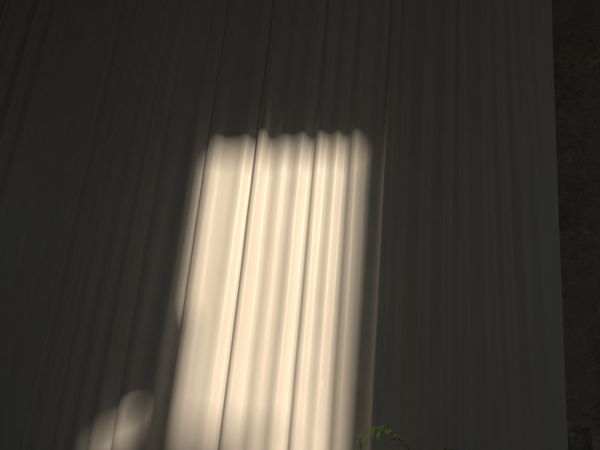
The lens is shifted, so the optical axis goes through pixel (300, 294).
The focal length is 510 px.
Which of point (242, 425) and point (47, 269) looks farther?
point (47, 269)

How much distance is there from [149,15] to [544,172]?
5107mm

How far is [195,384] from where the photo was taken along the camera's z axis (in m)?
5.08

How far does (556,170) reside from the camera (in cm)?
486

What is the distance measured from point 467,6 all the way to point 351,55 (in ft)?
4.32

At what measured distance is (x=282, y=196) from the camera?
5.41 metres

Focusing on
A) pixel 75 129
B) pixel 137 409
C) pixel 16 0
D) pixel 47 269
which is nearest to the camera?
pixel 137 409

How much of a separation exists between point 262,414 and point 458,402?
178 cm

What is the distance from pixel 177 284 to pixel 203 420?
57.1 inches

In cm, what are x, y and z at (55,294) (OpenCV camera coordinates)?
(-267, 0, 562)

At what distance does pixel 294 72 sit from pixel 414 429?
402cm

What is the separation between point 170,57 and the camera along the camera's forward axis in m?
6.25

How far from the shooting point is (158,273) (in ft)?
18.0

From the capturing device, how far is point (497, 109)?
5123mm

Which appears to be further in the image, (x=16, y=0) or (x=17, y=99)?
(x=16, y=0)

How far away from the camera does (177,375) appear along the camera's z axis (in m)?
5.07

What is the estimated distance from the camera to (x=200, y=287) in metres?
5.32

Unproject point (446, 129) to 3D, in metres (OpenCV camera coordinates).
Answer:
(1.48, -1.66, 5.18)

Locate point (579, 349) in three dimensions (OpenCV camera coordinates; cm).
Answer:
(247, 49, 455)

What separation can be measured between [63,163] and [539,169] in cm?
527

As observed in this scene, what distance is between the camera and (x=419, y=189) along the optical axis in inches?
200

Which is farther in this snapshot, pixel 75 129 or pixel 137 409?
pixel 75 129

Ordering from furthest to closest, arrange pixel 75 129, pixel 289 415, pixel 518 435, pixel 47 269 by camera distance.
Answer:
pixel 75 129 > pixel 47 269 > pixel 289 415 > pixel 518 435
